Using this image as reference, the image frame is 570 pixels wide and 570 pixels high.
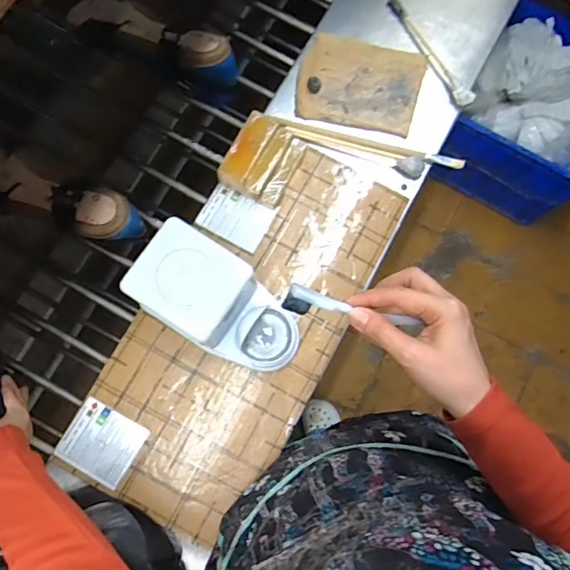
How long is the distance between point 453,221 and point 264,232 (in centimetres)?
110.6

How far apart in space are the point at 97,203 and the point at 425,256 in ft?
3.628

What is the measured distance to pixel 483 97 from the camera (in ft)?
4.142

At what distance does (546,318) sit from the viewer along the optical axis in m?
1.503

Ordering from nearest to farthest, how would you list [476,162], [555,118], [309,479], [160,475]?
[309,479], [160,475], [555,118], [476,162]

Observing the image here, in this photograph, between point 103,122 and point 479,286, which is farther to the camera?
point 479,286

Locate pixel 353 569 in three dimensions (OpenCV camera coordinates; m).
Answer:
(0.033, 0.135, 0.214)

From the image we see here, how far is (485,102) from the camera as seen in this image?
127.1 cm

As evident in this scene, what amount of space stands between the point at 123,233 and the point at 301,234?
230 millimetres

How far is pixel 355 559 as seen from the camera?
0.218 metres

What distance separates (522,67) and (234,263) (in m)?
1.111

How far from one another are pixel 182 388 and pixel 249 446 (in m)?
0.107

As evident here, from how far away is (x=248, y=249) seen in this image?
0.601 metres

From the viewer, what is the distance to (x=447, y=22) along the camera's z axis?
695 millimetres

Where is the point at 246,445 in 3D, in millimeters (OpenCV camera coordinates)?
(-46, 193, 547)

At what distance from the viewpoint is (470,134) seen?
122.7cm

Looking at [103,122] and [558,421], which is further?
[558,421]

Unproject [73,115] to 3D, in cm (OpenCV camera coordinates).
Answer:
(-53.8, -43.0, 120.5)

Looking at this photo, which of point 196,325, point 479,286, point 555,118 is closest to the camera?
point 196,325

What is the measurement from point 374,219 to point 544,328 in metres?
1.173

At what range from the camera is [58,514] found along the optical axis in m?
0.401

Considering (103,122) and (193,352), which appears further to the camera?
(103,122)

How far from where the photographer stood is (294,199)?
0.613 metres
